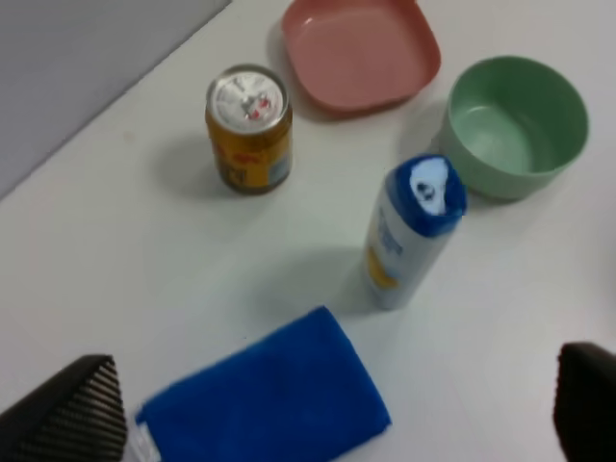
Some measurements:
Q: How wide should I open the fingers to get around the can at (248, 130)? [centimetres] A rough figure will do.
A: Probably around 6 centimetres.
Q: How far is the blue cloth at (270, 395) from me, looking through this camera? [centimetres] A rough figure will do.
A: Estimated at 39 centimetres.
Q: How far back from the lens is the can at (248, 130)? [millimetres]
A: Estimated at 406 millimetres.
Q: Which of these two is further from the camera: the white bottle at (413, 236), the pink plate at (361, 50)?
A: The pink plate, by depth.
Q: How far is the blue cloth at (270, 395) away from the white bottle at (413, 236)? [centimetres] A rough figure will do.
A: I'd say 15 centimetres.
